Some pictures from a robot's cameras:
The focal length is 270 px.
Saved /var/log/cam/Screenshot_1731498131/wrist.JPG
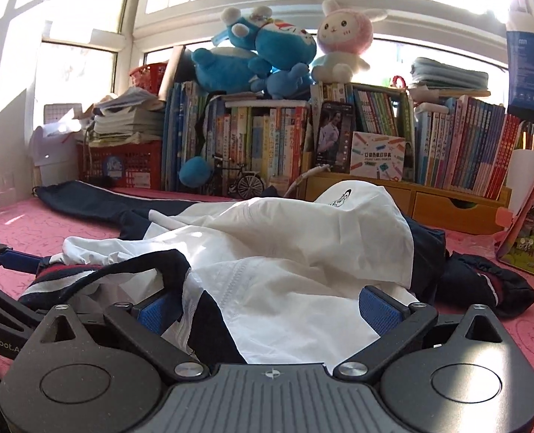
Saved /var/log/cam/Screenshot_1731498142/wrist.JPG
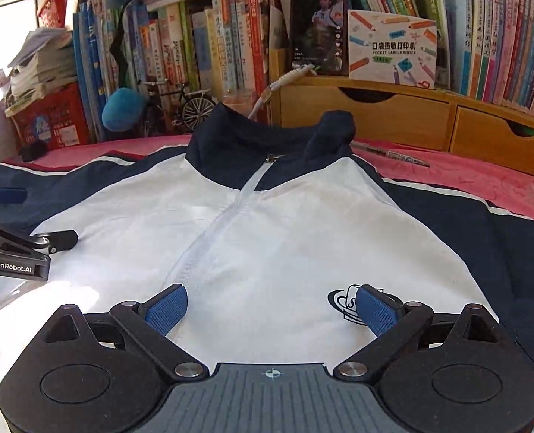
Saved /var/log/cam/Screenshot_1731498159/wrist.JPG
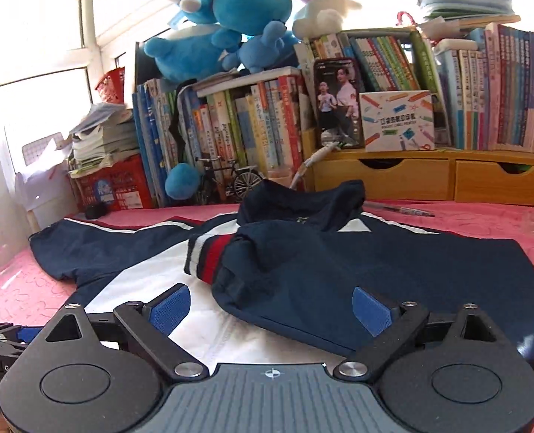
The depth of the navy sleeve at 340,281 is 23.8 centimeters.
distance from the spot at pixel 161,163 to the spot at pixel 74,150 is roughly 31.6 centimeters
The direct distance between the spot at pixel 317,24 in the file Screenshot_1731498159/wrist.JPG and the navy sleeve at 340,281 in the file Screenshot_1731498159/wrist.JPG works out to 44.3 centimeters.
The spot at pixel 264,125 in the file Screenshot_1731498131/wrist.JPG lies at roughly 65.7 centimeters from the camera.
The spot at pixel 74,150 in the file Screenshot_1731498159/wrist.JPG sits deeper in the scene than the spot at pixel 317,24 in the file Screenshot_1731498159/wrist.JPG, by 21.2 centimeters.
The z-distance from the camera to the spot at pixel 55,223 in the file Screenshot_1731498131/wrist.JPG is 43.0 centimeters.
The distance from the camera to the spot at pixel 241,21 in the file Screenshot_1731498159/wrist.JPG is 42.4 centimeters.
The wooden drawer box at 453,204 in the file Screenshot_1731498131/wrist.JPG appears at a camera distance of 51.5 centimeters.
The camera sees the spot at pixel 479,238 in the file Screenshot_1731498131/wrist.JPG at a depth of 46.0 centimeters.
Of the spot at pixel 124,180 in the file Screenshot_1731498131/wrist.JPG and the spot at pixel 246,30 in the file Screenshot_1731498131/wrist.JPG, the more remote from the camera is the spot at pixel 124,180 in the file Screenshot_1731498131/wrist.JPG.
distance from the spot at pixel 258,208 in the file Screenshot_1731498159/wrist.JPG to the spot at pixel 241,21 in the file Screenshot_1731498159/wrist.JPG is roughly 35.0 centimeters
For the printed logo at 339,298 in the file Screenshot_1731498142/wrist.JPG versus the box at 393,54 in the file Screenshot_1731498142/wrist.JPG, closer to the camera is the printed logo.
